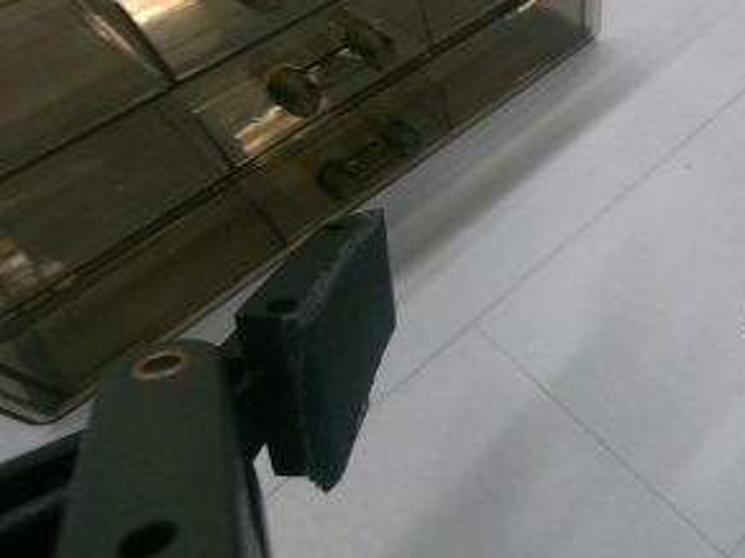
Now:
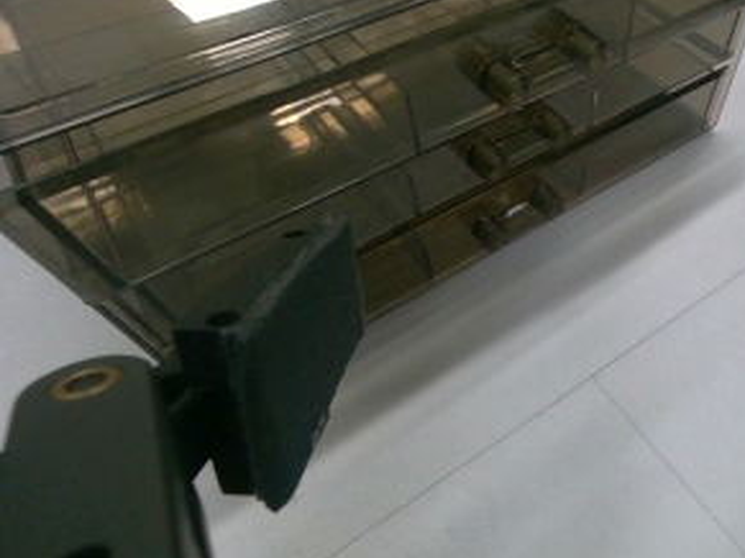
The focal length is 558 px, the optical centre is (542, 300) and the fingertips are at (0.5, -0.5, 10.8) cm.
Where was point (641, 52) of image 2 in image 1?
out of view
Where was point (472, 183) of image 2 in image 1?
[292, 122]
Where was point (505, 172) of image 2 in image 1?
[335, 107]
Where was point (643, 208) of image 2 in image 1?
[524, 133]
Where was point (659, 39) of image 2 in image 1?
out of view
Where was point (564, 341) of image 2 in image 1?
[440, 290]
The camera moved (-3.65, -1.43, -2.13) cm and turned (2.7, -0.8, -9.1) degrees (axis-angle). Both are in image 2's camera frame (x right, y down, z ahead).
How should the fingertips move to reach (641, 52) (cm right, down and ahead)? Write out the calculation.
Same point in image 1: out of view, so can't triangulate
Depth by eye ≈ 17.9 cm
Right of the camera = (x - centre x) · depth / focal length = (641 - 542) · 17.9 / 558 = 3.2 cm
Down from the camera = (y - centre y) · depth / focal length = (52 - 300) · 17.9 / 558 = -8.0 cm
From the fingertips = (right, down, depth) - fingertips = (3.2, -8.0, 17.9) - (0.5, -0.5, 10.8) = (2.7, -7.5, 7.1) cm
Would closing now pinch that exact spot? no
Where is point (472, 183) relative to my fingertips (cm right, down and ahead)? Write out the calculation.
Same point in image 1: (292, 122)
Lens distortion: small
Without the rotation = (292, 122) rotated by (-2.7, 0.8, 9.1) degrees = (333, 116)
Disparity in x = 333 - 472 = -139 px
Pixels from centre = 333 - 542 = -209 px
Depth = (focal length · move right - pixels from centre · move ahead) / disparity = (558 · (-3.65) - (-209) · (-2.13)) / (-139) = (-2036.7 - 445.17) / (-139) = -2481.87 / (-139) = 17.9 cm
Right of the camera = (x - centre x) · depth / focal length = (472 - 542) · 17.9 / 558 = -2.2 cm
Down from the camera = (y - centre y) · depth / focal length = (183 - 300) · 17.9 / 558 = -3.8 cm
From the fingertips = (right, down, depth) - fingertips = (-2.2, -3.8, 17.9) - (0.5, -0.5, 10.8) = (-2.7, -3.3, 7.1) cm
Would closing now pinch that exact spot? no
